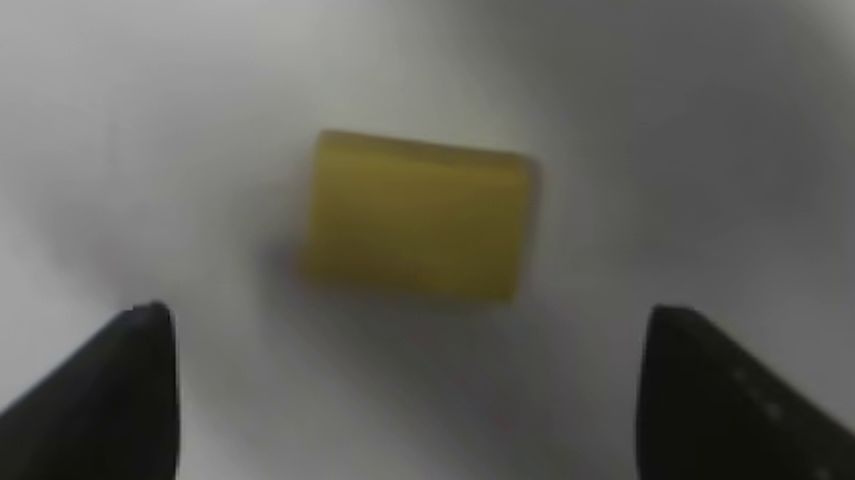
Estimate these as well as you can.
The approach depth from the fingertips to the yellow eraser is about 0.9 inches.
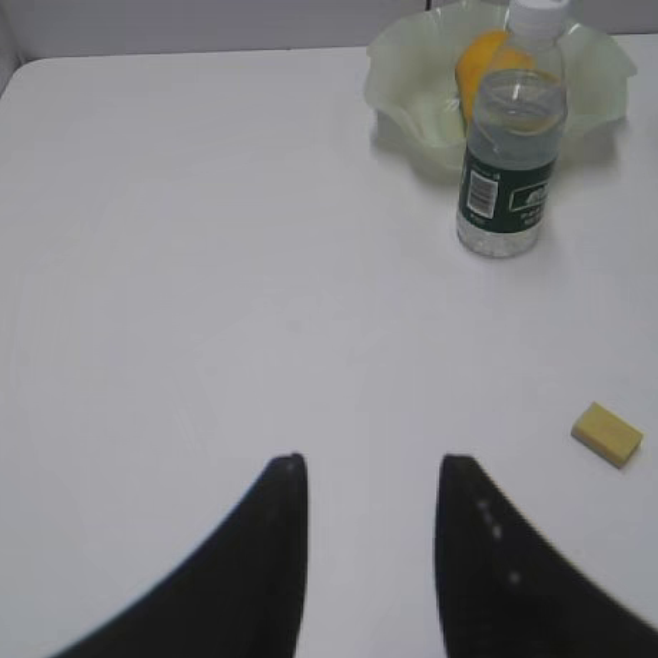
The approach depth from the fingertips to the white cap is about 12.4 inches.
